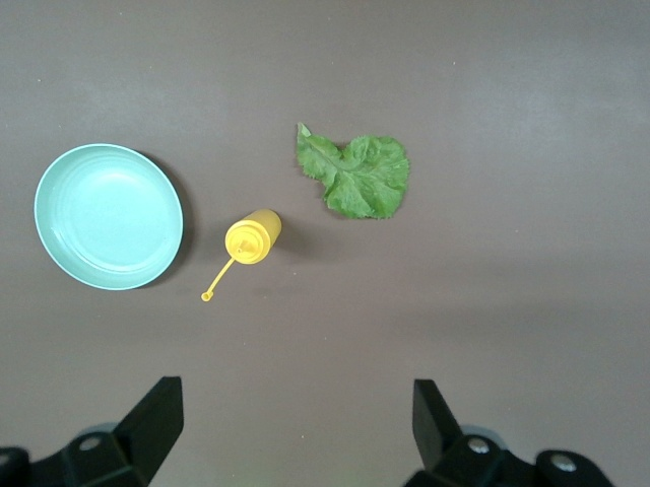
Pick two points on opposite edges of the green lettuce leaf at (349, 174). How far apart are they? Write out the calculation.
True span: about 14.6 cm
Opposite edges: (301, 167), (407, 183)
Span in pixels = sqrt((407 - 301)^2 + (183 - 167)^2) = 107 px
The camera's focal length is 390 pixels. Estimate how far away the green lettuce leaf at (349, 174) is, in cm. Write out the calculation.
Depth = focal length * true span / span in pixels = 390 * 14.6 / 107 = 53.2 cm
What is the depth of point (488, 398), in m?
0.605
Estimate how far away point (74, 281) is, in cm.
56.9
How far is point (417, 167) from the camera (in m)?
0.536
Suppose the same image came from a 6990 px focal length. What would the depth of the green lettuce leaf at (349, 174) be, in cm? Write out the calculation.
Depth = focal length * true span / span in pixels = 6990 * 14.6 / 107 = 953.8 cm
